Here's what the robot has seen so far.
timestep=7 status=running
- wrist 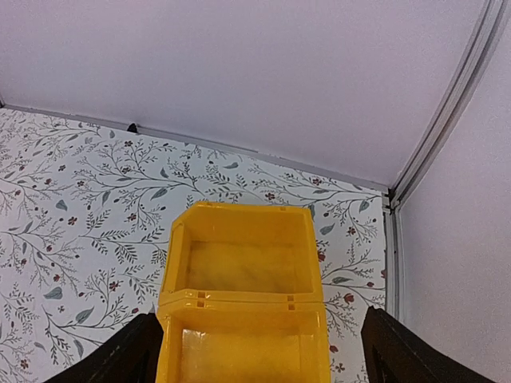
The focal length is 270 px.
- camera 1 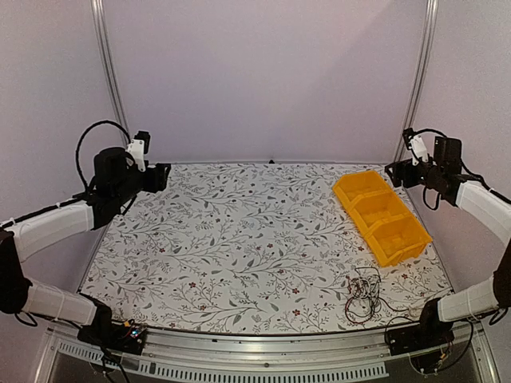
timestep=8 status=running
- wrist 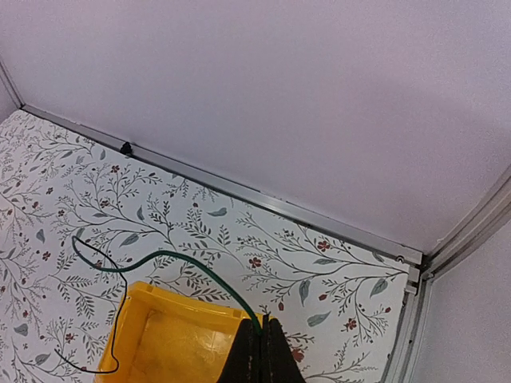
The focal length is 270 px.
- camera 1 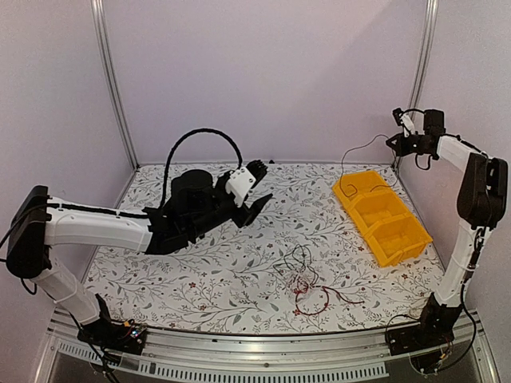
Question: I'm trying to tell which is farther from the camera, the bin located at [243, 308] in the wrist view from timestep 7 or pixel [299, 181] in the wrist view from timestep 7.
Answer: pixel [299, 181] in the wrist view from timestep 7

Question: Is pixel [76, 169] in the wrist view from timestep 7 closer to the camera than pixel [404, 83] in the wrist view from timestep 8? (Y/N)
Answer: N.

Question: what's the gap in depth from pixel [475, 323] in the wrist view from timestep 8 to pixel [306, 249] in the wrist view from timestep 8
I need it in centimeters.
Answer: 14.7

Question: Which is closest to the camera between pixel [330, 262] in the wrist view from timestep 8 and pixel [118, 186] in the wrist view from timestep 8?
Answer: pixel [330, 262] in the wrist view from timestep 8

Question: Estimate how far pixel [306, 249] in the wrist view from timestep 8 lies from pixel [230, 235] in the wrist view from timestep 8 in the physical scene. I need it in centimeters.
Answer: 10.1

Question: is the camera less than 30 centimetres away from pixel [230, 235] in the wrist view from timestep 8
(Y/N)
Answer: N.

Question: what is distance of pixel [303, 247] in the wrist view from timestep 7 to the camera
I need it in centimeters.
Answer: 31.6

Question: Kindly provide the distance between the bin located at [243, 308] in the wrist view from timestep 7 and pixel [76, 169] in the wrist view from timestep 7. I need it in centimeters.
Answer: 41.1

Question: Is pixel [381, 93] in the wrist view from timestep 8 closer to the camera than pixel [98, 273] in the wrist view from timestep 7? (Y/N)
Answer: Y.

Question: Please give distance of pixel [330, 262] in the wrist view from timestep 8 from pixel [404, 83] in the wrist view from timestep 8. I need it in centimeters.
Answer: 23.0

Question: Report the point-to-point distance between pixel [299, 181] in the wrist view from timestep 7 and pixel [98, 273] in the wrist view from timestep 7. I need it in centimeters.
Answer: 35.2

